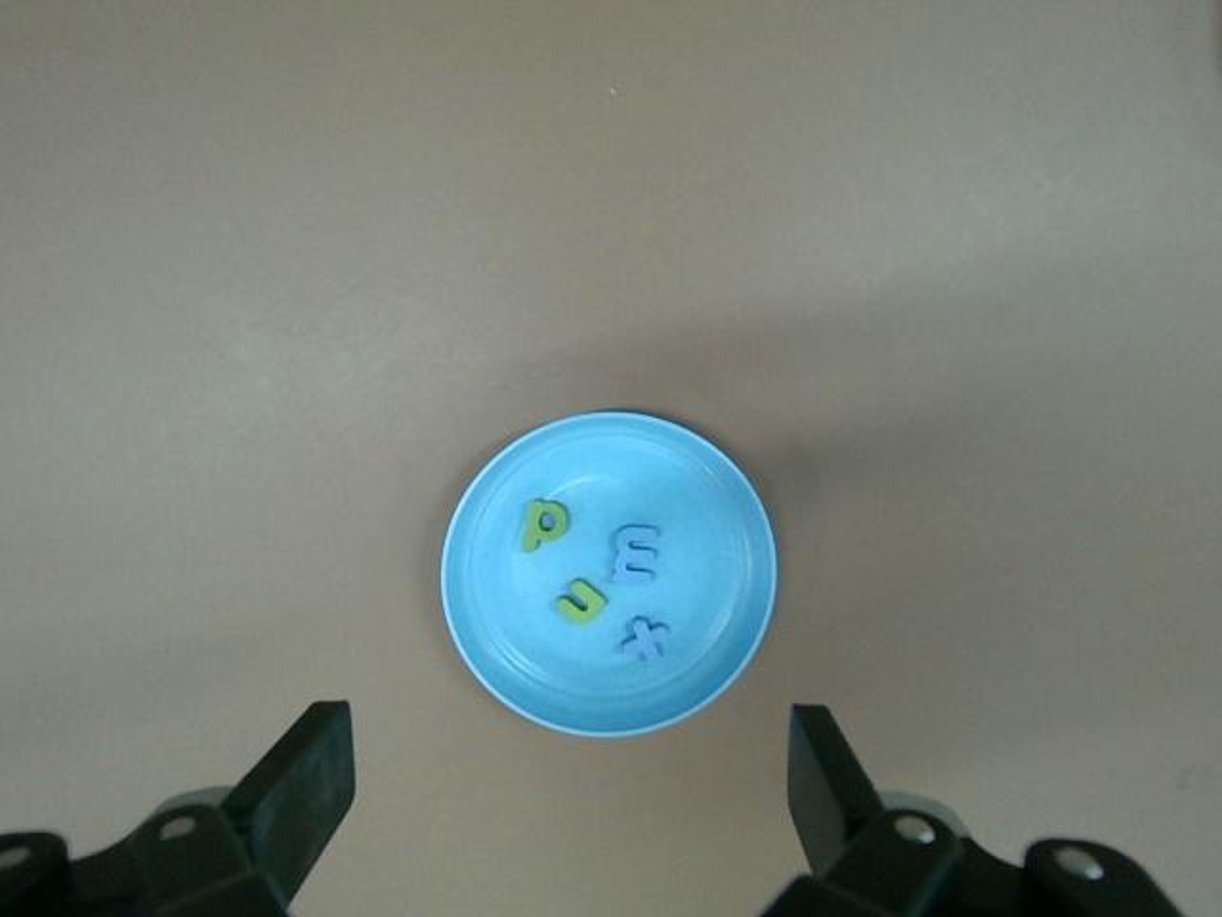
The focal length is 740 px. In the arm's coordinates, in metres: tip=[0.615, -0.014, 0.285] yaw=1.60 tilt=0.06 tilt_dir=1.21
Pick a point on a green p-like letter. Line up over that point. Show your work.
Green p-like letter: pixel (545, 514)
Spot straight below the gripper: (572, 515)
Offset right in the image ~ -0.017 m
Offset up in the image ~ 0.000 m
Image right, in the arm's axes = (cos(yaw), sin(yaw)) = (cos(1.60), sin(1.60)) = (-0.029, 1.000)
Image up, in the arm's axes = (-sin(yaw), cos(yaw)) = (-1.000, -0.029)
Move = offset right * image right + offset up * image up = -0.017 * (-0.029, 1.000) + 0.000 * (-1.000, -0.029) = (0.000, -0.017) m
Goal = tip + move = (0.615, -0.014) + (0.000, -0.017) = (0.615, -0.031) m
Distance to move = sqrt(0.000**2 + (-0.017)**2) = 0.017 m
Lined up to begin with (within 0.02 m)? 0.017 < 0.02, so yes
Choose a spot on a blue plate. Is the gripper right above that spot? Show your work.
Blue plate: pixel (608, 558)
Spot straight below the gripper: (572, 515)
Offset right in the image ~ 0.021 m
Offset up in the image ~ -0.029 m
Image right, in the arm's axes = (cos(yaw), sin(yaw)) = (cos(1.60), sin(1.60)) = (-0.029, 1.000)
Image up, in the arm's axes = (-sin(yaw), cos(yaw)) = (-1.000, -0.029)
Move = offset right * image right + offset up * image up = 0.021 * (-0.029, 1.000) + (-0.029) * (-1.000, -0.029) = (0.028, 0.022) m
Goal = tip + move = (0.615, -0.014) + (0.028, 0.022) = (0.643, 0.008) m
Distance to move = sqrt(0.028**2 + 0.022**2) = 0.036 m
Lined up (within 0.02 m)? 0.036 >= 0.02, so no
